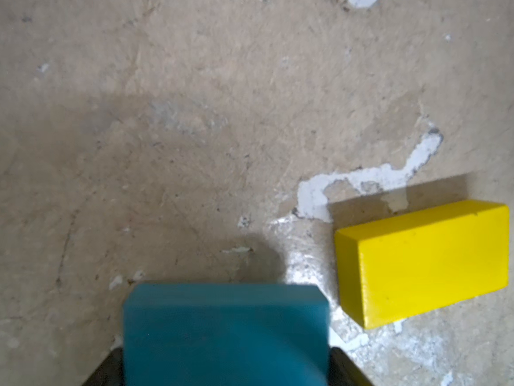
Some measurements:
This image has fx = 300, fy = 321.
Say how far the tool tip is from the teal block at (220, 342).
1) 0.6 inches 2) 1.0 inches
1) 0.6 inches
